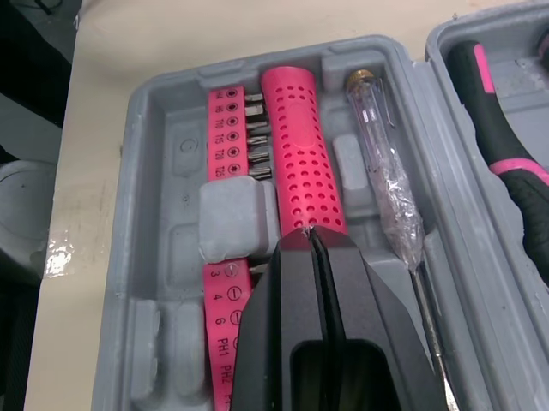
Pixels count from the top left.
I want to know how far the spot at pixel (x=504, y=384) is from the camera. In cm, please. About 8.8 cm.
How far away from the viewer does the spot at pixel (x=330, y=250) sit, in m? Somewhere near 0.079 m.
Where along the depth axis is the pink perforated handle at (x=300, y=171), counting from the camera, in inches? Maybe 4.8 in.
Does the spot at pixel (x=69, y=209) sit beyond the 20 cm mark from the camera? No
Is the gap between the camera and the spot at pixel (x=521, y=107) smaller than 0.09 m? No
